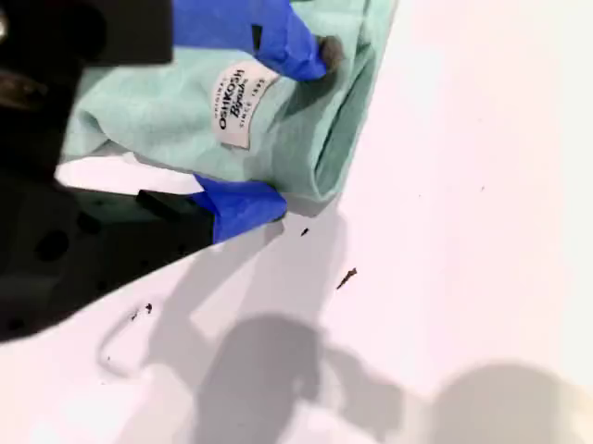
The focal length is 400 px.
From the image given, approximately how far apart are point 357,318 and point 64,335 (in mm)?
122

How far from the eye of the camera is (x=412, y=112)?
0.116 meters

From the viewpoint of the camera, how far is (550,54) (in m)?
0.104

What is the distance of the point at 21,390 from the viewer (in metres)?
0.162

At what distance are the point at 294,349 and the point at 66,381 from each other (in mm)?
98

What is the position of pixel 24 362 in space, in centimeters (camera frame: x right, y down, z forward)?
(-11.8, 6.6, 16.6)

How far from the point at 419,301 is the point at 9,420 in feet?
0.561

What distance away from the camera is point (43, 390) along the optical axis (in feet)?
0.515

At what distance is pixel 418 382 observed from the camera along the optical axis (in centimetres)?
9.9

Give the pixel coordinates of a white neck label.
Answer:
(236, 104)

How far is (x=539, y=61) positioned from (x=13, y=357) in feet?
0.727

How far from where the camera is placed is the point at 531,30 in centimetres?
10.7

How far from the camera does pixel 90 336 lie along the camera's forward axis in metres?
0.153

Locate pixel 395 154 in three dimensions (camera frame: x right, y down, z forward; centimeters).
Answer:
(2.3, -1.9, 11.5)

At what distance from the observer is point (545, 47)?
0.343 feet
